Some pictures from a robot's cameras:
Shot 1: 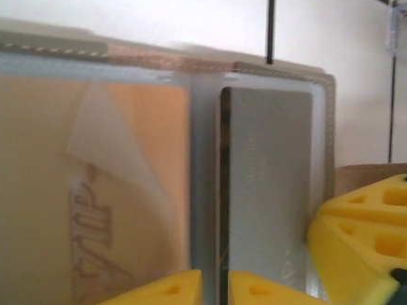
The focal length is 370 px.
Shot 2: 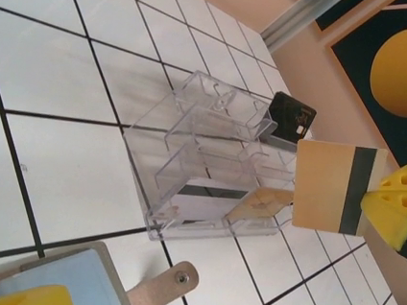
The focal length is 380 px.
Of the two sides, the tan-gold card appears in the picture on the right.
